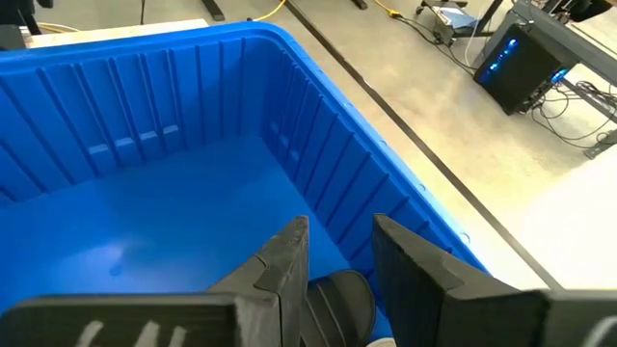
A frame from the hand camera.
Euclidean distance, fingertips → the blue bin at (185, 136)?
440 millimetres
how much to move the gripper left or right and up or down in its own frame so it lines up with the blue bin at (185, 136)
213 millimetres left, 61 millimetres down
